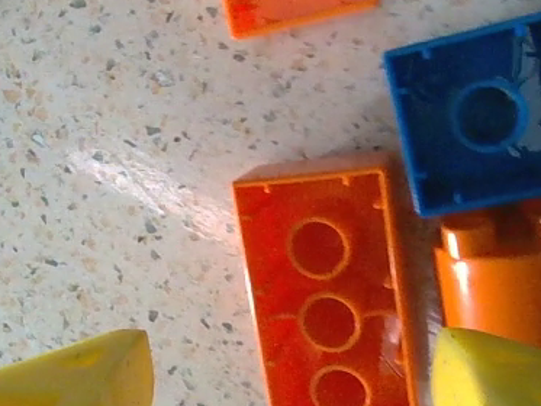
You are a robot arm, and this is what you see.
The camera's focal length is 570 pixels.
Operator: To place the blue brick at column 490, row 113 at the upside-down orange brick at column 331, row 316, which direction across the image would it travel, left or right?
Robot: left
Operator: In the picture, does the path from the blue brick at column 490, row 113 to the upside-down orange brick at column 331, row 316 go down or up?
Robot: down
